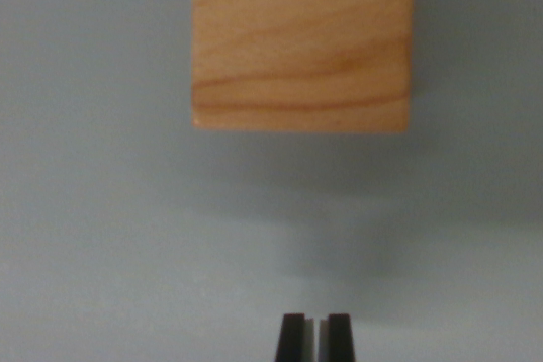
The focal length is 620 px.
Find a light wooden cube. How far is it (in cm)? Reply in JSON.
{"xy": [301, 20], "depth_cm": 12.2}
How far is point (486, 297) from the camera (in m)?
0.172
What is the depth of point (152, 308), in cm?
17.2
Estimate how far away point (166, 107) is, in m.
0.166
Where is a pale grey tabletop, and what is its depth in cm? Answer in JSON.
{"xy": [92, 231], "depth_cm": 16.9}
